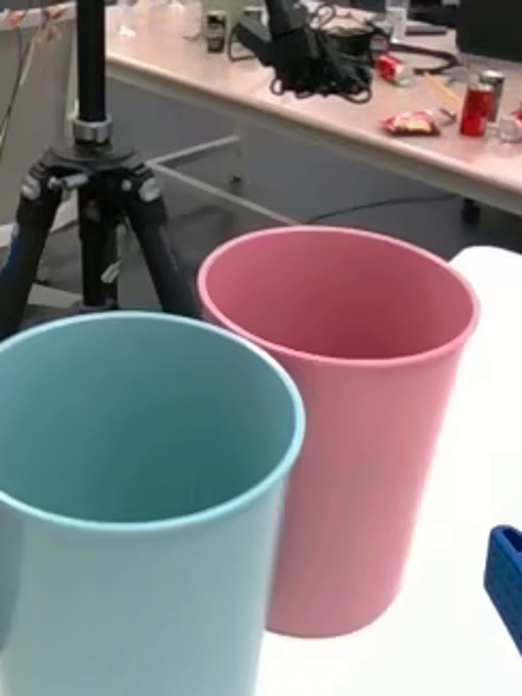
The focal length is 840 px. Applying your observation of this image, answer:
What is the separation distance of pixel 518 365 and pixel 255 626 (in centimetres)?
52.7

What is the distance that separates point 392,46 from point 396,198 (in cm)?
105.6

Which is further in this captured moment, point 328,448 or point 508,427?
point 508,427

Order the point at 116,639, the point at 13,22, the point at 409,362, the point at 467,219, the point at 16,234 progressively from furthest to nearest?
the point at 467,219
the point at 13,22
the point at 16,234
the point at 409,362
the point at 116,639

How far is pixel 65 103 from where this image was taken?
2016mm

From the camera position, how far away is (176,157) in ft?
10.899

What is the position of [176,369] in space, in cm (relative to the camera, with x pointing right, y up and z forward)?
(-4.7, -1.1, 45.9)

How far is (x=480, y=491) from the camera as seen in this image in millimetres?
702

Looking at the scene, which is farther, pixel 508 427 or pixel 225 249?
pixel 508 427

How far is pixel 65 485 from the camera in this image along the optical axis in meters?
0.479

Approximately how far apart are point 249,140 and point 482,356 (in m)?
3.221

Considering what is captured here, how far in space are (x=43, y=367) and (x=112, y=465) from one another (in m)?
0.082

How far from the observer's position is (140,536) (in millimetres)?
327

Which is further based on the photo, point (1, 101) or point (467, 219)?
point (467, 219)

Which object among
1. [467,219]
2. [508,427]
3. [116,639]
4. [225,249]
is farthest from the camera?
[467,219]

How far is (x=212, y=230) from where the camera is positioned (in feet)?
9.827

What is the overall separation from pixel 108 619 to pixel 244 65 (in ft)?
6.584

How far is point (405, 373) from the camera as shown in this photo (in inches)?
17.63

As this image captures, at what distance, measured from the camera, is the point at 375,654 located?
1.832 ft

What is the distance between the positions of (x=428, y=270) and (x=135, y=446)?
0.710 ft

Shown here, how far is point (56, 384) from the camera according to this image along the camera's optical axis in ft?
1.464

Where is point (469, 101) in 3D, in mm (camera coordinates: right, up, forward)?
(420, 500, 1731)

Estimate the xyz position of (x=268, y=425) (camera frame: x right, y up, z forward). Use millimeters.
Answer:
(3, -39, 430)
